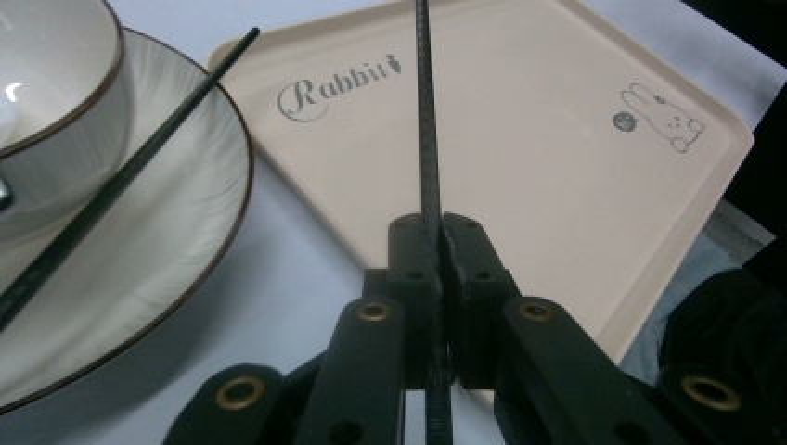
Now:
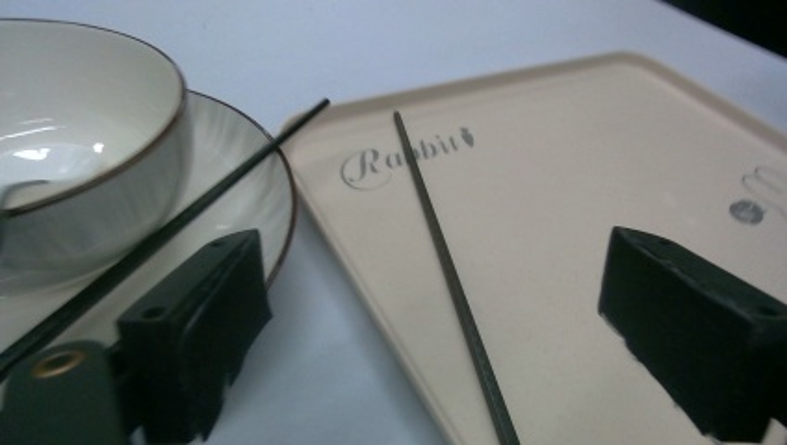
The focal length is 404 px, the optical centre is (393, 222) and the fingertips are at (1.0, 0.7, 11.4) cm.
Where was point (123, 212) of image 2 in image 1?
[89, 156]
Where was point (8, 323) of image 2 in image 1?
out of view
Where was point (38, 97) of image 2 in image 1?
out of view
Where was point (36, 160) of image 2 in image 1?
out of view
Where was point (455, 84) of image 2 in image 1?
[376, 9]
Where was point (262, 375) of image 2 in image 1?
[244, 299]
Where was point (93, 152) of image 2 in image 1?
[8, 101]
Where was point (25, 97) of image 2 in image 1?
out of view
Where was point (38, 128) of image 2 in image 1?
out of view
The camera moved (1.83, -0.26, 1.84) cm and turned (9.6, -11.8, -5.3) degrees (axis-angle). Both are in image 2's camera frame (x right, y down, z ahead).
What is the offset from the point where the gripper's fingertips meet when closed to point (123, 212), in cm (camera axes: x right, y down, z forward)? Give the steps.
In image 1: (89, 156)
Lens distortion: small
With the camera's turn undone = (89, 156) rotated by (-9.6, 11.8, 5.3) degrees = (210, 207)
Disparity in x = 210 - 123 = 87 px
Pixels from centre = 210 - 393 = -183 px
Depth = (focal length × move right - pixels from centre × move ahead) / disparity = (404 × 1.83 - (-183) × 1.84) / 87 = (739.32 - (-336.72)) / 87 = 1076.04 / 87 = 12.4 cm
Right of the camera = (x - centre x) × depth / focal length = (123 - 393) × 12.4 / 404 = -8.3 cm
Down from the camera = (y - centre y) × depth / focal length = (212 - 222) × 12.4 / 404 = -0.3 cm
Offset = (right, down, depth) - fingertips = (-8.3, -0.3, 12.4) - (1.0, 0.7, 11.4) = (-9.3, -1.0, 1.0) cm
If I closed now, would that point be between the fingertips? no
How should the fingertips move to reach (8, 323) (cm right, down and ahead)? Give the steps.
In image 1: out of view, so can't triangulate
Estimated depth ≈ 14.4 cm
Right of the camera ≈ -13.9 cm
Down from the camera ≈ 3.6 cm
Offset = (right, down, depth) - fingertips = (-13.9, 3.6, 14.4) - (1.0, 0.7, 11.4) = (-14.9, 2.9, 3.0) cm
If I closed now, would that point be between the fingertips? no
